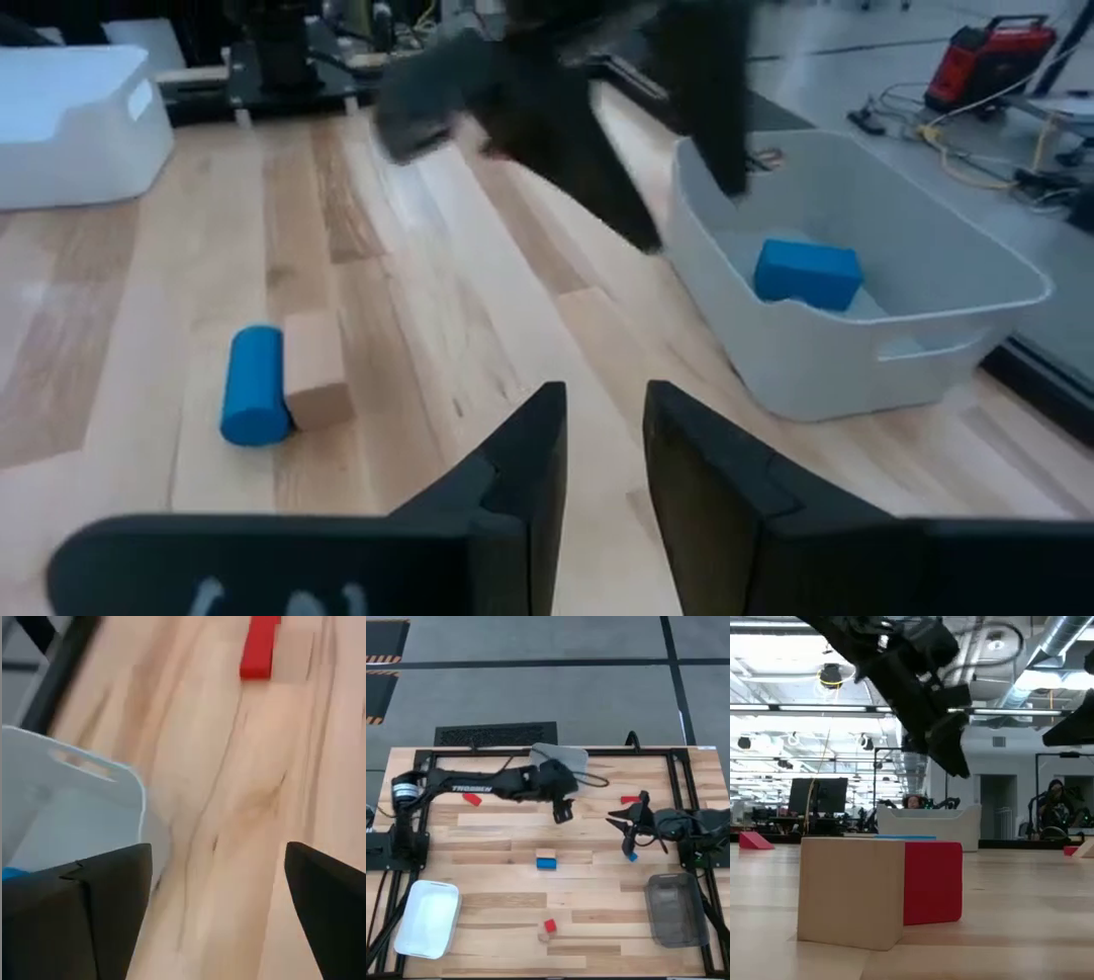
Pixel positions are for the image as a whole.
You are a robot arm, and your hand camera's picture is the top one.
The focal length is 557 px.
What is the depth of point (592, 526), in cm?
25.3
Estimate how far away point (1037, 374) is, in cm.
31.3
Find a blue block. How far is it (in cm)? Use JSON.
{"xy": [807, 276], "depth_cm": 35.6}
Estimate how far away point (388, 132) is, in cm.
19.4
